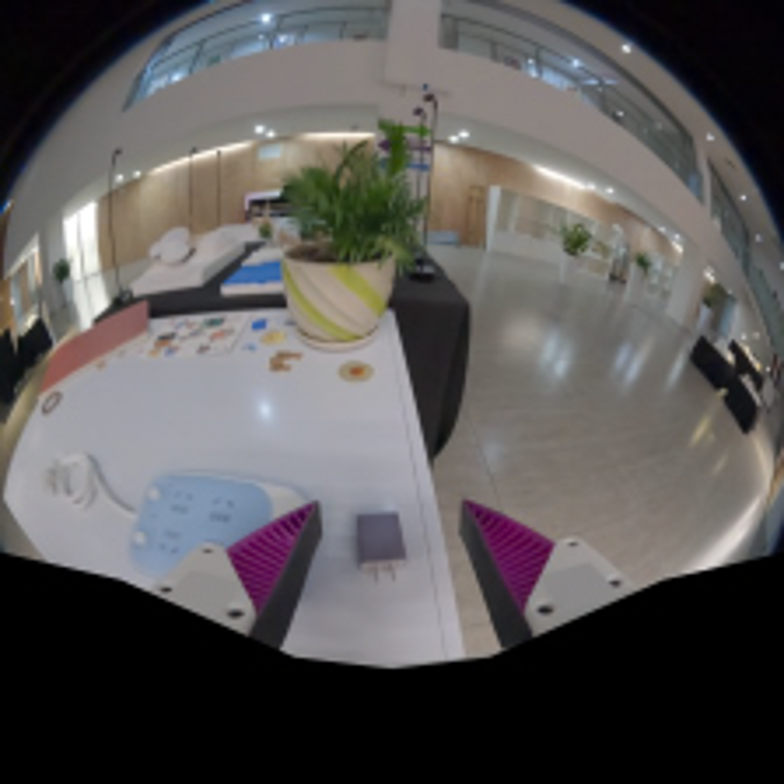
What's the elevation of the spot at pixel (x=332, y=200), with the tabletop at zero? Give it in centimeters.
24.2 centimetres

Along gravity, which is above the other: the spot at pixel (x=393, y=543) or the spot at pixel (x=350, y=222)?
The spot at pixel (x=350, y=222)

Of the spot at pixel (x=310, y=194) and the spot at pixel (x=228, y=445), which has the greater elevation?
The spot at pixel (x=310, y=194)

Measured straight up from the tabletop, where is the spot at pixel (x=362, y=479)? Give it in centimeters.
0.0 centimetres

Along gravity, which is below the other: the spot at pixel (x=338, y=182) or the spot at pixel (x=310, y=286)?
The spot at pixel (x=310, y=286)

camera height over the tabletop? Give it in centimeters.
25.8 centimetres

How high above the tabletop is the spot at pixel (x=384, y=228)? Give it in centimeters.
20.6 centimetres

